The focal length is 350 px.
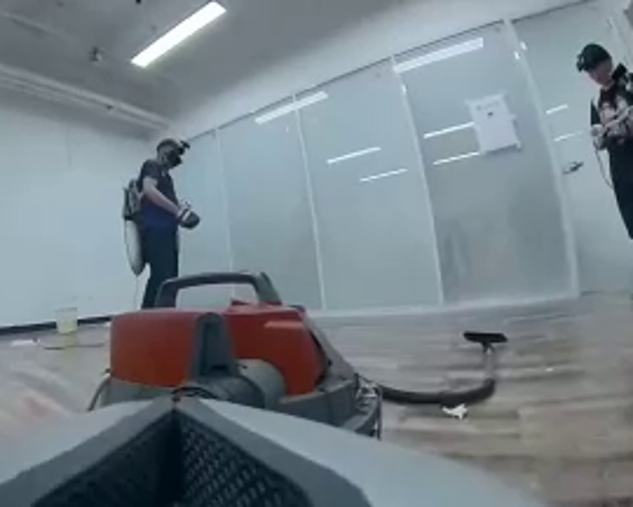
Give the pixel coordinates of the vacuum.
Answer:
(221, 343)

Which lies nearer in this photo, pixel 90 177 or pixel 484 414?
pixel 484 414

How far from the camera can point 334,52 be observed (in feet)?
12.276

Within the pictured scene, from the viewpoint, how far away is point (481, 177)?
3.267m

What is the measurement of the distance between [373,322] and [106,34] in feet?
15.797

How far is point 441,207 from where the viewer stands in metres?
3.403

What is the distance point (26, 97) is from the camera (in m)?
3.144

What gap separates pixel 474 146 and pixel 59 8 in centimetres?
481.9

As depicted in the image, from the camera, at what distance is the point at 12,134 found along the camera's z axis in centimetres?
296.9

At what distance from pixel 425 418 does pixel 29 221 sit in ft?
13.685

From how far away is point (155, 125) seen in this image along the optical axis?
466.9 centimetres

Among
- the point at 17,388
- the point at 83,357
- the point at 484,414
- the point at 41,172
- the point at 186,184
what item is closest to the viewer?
the point at 484,414

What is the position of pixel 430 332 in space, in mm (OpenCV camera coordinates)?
(784, 524, 2526)

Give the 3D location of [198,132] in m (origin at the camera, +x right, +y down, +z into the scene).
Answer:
(-1.541, -1.679, 4.519)

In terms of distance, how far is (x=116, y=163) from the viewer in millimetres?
4277

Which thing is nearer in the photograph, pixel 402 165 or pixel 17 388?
pixel 17 388

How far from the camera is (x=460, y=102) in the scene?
3.298 meters

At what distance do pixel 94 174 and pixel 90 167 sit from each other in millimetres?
117
